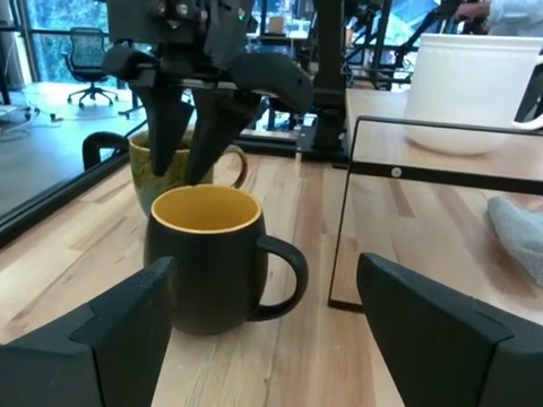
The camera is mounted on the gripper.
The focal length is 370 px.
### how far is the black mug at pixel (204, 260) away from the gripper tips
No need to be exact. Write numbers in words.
six inches

